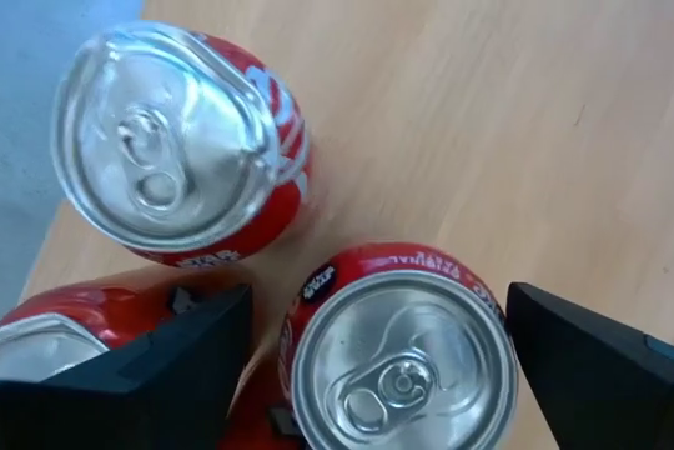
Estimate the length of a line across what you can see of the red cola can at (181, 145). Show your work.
Actual size: about 5.5 cm
Endpoints: (152, 259), (210, 36)
Size in pixels = sqrt((210 - 152)^2 + (259 - 36)^2) = 230 px
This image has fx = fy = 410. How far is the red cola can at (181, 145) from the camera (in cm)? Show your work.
Distance = focal length * actual size / size in pixels = 410 * 5.5 / 230 = 9.8 cm
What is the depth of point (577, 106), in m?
0.331
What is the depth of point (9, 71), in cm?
119.0
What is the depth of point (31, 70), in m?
1.188
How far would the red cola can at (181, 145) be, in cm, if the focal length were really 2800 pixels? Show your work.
Distance = focal length * actual size / size in pixels = 2800 * 5.5 / 230 = 67.0 cm
